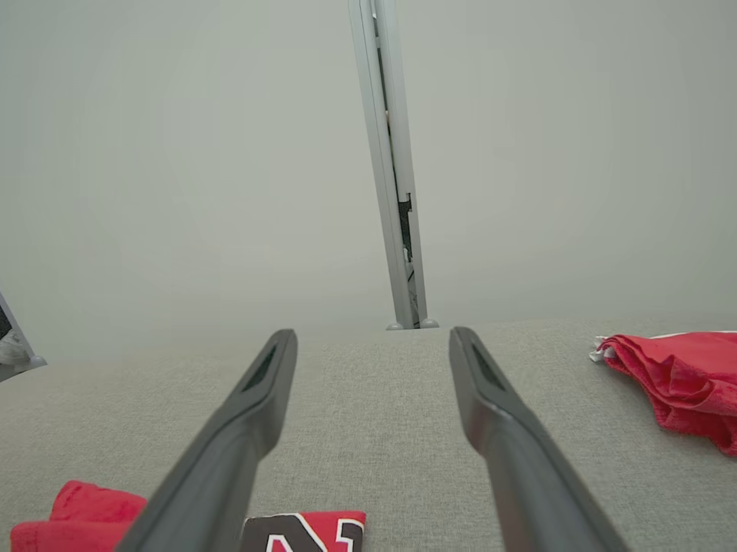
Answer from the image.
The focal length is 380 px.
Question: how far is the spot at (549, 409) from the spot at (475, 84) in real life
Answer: ~52.1 centimeters

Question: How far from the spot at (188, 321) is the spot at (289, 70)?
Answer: They're about 56.9 centimeters apart.

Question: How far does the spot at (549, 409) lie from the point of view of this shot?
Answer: That's 30.1 centimeters.

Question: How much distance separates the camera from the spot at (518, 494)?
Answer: I'd estimate 6.3 centimeters.

